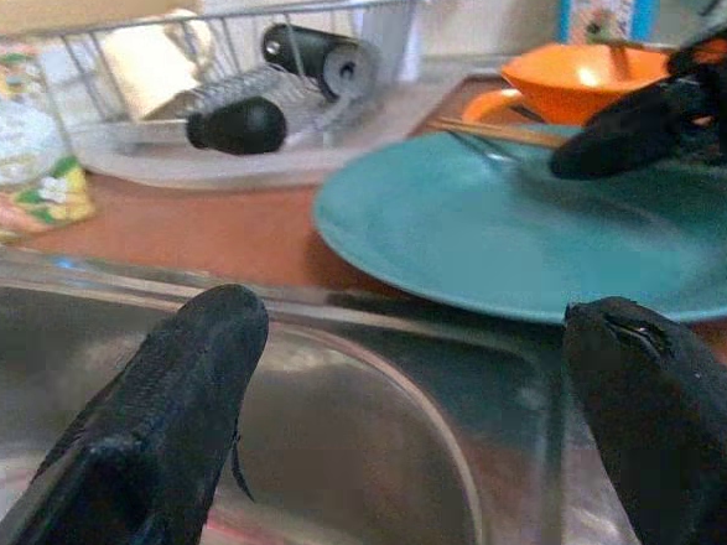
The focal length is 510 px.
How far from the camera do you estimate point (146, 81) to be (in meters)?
0.45

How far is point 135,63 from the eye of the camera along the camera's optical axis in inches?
17.32

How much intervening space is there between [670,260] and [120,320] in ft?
0.90

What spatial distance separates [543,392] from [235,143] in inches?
11.29

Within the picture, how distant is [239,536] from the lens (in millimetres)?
300

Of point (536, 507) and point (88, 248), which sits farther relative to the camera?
point (88, 248)

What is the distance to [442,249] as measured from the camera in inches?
9.98

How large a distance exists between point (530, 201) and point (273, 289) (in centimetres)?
15.6

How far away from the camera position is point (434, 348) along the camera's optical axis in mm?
201

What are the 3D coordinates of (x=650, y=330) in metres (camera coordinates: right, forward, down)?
(0.046, 0.080, 0.009)

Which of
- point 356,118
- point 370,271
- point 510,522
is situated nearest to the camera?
point 510,522

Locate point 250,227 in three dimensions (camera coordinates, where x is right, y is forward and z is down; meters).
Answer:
(-0.073, 0.328, -0.029)

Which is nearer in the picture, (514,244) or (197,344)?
(197,344)

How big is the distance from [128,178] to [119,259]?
0.379 ft

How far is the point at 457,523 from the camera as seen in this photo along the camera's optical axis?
0.489 ft

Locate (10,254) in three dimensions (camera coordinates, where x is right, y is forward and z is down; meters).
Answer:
(-0.223, 0.317, -0.011)

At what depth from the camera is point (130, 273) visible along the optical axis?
11.35 inches

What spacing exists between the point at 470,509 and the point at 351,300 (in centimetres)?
11.3

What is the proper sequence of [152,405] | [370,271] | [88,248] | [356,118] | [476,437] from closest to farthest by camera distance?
[152,405] → [476,437] → [370,271] → [88,248] → [356,118]

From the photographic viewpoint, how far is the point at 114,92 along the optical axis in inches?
18.36

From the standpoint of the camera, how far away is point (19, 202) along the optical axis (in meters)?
0.34

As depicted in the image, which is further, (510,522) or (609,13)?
(609,13)

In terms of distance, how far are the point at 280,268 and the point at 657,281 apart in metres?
0.18
